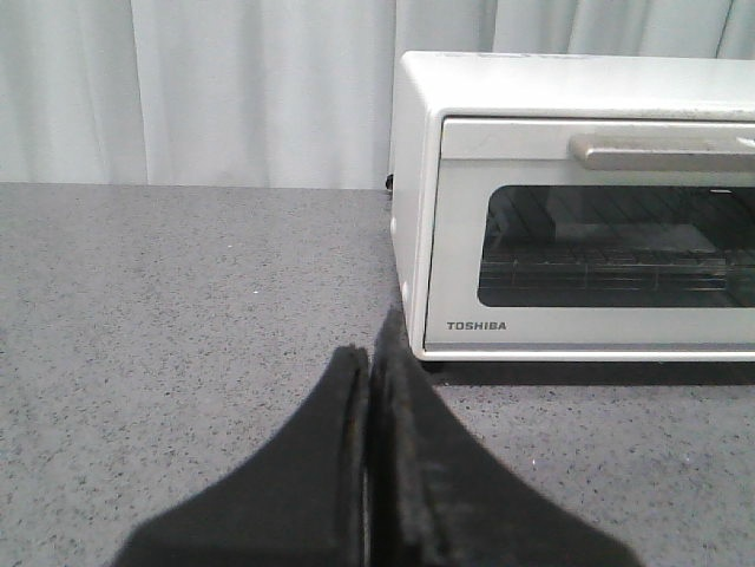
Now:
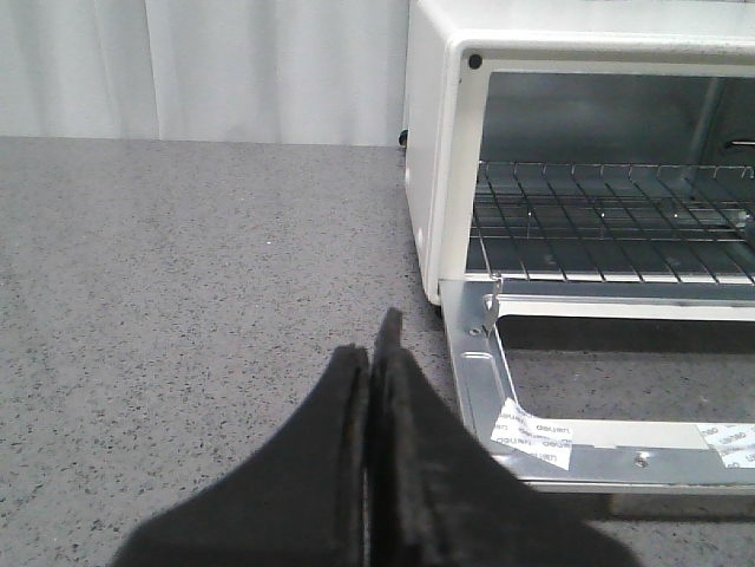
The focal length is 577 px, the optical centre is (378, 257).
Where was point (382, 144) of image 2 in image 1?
[369, 188]
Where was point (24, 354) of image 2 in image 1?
[5, 416]
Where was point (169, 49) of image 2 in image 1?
[158, 97]
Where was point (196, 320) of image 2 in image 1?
[181, 377]
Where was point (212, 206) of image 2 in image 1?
[200, 254]
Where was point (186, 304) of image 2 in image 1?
[172, 359]
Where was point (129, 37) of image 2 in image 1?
[118, 85]
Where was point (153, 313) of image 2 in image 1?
[138, 370]
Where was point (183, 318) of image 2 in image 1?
[168, 374]
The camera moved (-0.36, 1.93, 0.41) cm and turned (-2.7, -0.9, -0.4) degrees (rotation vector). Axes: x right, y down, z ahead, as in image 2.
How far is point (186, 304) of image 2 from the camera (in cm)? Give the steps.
Same point in image 1: (172, 359)
Lens distortion: small
Corrected for the turn = (172, 359) rotated by (2.7, 0.9, 0.4) degrees = (183, 329)
Parallax in y = 329 − 304 = 25 px
Pixels from centre = 329 − 257 = 72 px
Depth = (focal length × move down − pixels from centre × move ahead) / parallax = (577 × 1.93 − 72 × 0.41) / 25 = (1113.61 − 29.52) / 25 = 1084.09 / 25 = 43.4 cm
